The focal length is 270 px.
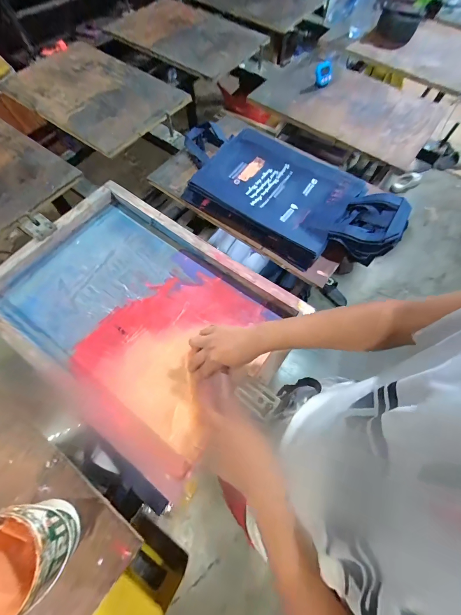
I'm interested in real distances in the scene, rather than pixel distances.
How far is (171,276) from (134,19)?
4.100ft

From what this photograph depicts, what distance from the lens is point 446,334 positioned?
310 millimetres

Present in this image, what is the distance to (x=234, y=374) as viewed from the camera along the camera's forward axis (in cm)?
51.8

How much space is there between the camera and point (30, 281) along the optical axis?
25.87 inches

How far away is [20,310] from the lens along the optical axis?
0.63 meters

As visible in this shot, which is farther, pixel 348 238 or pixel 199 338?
pixel 348 238

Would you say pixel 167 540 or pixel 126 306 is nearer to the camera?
pixel 126 306

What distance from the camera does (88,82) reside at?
1.04 meters

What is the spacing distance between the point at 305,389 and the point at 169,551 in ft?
3.91

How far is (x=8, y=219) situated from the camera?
0.75 m

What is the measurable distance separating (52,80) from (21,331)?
3.503 feet

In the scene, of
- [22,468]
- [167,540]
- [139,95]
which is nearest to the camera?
[22,468]

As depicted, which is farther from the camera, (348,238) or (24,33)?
(24,33)

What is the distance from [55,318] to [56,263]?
5.98 inches

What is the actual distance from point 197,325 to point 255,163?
494 millimetres

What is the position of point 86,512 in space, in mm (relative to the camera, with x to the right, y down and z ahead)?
(-259, 368, 480)

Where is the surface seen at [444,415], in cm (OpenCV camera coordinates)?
(17.6, 8.9, 22.1)

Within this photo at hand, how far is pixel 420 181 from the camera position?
2149 millimetres

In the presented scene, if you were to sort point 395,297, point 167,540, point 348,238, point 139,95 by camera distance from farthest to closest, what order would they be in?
point 395,297, point 167,540, point 139,95, point 348,238

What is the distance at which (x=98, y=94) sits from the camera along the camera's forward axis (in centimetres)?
100.6

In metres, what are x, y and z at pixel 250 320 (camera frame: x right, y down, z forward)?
(0.047, 0.029, 0.613)

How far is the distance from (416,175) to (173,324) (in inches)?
96.05

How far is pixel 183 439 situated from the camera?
1.675ft
